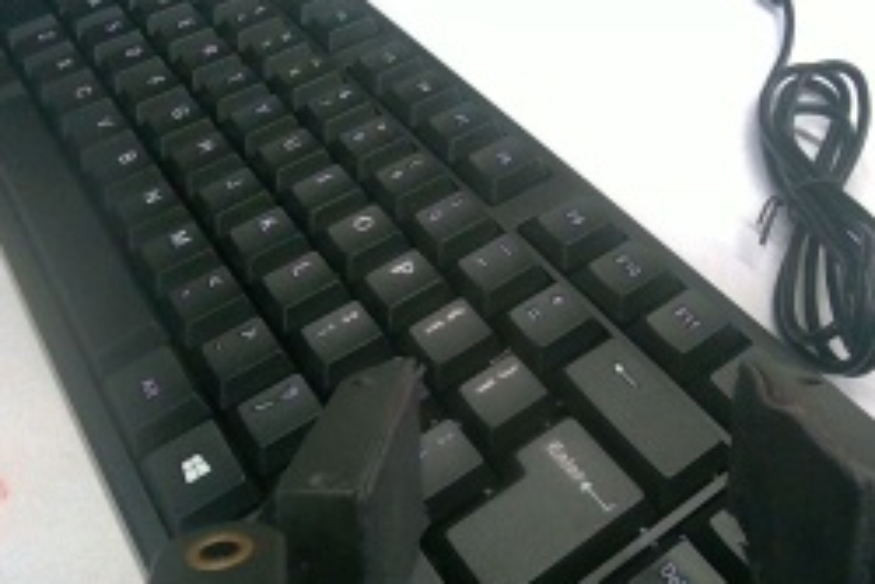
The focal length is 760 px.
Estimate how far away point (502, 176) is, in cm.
18.6
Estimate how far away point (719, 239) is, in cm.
20.6
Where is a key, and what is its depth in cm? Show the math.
Position in the image: (652, 424)
Endpoints: (589, 354), (702, 483)
Span in pixels = √((702 - 589)² + (483 - 354)²) = 171 px
Physical span ≈ 3.4 cm
Distance = focal length × physical span / span in pixels = 760 × 3.4 / 171 = 15.1 cm
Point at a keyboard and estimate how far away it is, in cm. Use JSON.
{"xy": [285, 218], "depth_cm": 18.3}
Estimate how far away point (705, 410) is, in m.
0.15
